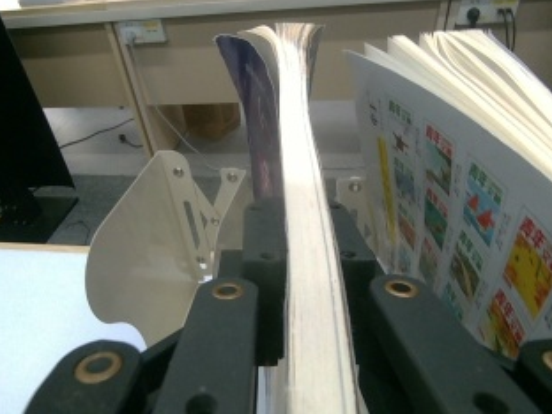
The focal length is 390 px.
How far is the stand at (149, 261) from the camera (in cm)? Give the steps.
Real size ≈ 13.2 cm
Edges: (118, 321), (193, 180)
Apparent size = √((193 − 118)² + (321 − 180)²) = 160 px
Distance = focal length × real size ÷ apparent size = 390 × 13.2 ÷ 160 = 32.2 cm
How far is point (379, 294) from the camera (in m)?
0.070
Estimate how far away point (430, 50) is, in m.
0.199
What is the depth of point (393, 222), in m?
0.263
